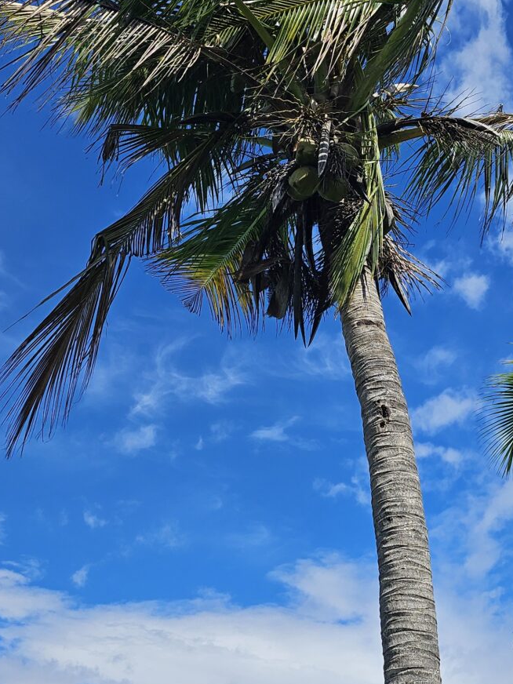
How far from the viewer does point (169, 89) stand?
863 cm

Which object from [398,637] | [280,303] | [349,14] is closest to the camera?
[398,637]

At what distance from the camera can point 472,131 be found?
8.36 meters

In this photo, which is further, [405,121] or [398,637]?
[405,121]

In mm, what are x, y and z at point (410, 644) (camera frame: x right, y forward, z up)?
(826, 5930, -1616)

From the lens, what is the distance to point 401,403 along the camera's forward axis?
22.7ft

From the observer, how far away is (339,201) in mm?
7787

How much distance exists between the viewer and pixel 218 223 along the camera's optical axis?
327 inches

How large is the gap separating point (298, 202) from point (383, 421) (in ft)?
6.52

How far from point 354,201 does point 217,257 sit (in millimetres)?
1104

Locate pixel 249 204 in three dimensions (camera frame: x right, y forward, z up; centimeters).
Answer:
(-5, 822, 102)

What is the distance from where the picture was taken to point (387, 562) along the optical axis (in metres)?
6.24

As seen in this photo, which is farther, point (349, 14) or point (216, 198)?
point (216, 198)

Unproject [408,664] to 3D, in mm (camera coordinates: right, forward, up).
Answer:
(804, 5864, -1704)

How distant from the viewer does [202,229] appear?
838 cm

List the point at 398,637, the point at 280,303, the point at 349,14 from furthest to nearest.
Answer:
the point at 280,303 → the point at 349,14 → the point at 398,637

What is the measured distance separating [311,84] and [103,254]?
6.29ft

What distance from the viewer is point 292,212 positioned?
26.6ft

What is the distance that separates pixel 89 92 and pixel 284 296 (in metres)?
2.11

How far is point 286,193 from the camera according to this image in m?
7.80

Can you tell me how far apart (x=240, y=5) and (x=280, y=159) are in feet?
3.67

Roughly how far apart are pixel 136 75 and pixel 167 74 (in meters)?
0.29
